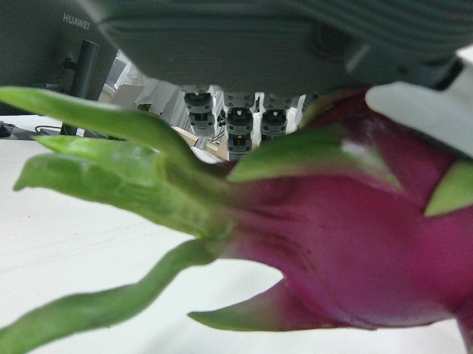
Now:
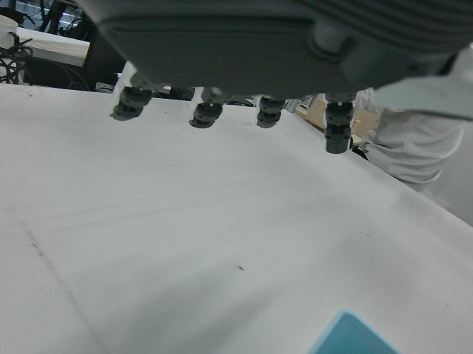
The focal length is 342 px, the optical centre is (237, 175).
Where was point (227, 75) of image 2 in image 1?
on the gripper
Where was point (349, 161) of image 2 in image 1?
hidden
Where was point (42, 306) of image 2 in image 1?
out of view
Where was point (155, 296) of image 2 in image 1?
out of view
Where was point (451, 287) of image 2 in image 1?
hidden
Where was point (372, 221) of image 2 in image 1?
hidden
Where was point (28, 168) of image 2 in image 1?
out of view
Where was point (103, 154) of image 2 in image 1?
out of view
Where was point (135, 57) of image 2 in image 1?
on the gripper
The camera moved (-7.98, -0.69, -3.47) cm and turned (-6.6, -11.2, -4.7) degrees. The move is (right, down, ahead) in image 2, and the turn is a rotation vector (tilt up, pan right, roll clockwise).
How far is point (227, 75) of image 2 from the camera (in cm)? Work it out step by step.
Match in image 1: it moves with the camera, so can't triangulate
Depth by eye ≈ 10.1 cm
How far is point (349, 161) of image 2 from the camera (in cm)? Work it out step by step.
Match in image 1: hidden, so can't triangulate
Depth by eye ≈ 116.9 cm
